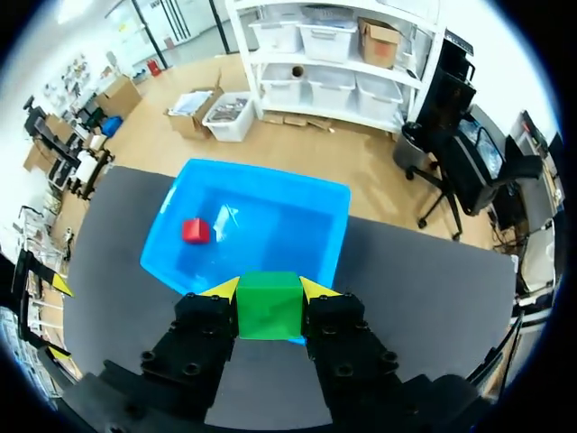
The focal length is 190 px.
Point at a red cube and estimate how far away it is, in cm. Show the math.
Location: (196, 231)
Endpoints: (196, 218), (196, 244)
Size in pixels = 244 - 218 = 26 px
Actual size: about 3.5 cm
Distance from the camera = focal length * actual size / size in pixels = 190 * 3.5 / 26 = 25.6 cm
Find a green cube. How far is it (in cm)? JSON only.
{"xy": [269, 306], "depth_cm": 8.9}
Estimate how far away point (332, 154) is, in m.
1.20
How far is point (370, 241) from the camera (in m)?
0.24
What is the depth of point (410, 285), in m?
0.20
